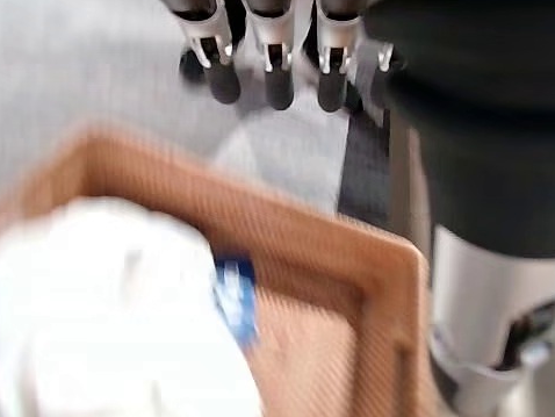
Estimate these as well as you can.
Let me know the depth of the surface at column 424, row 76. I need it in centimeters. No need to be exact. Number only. 7
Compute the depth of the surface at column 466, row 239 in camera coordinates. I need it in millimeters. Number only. 80
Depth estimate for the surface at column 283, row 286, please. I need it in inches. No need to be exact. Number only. 19
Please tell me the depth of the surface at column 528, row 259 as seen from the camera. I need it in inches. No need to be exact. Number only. 3
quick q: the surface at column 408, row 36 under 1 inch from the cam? no
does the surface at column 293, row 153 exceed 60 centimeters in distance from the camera yes
